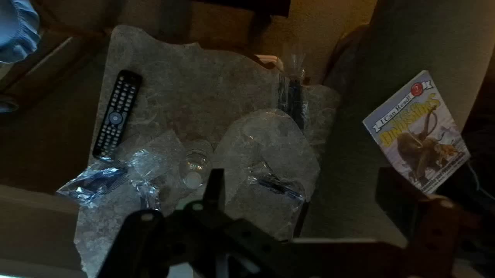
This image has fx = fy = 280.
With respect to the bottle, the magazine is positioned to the right in the frame.
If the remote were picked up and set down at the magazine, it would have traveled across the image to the right.
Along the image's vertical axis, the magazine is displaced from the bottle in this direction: up.
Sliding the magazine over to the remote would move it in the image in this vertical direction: up.
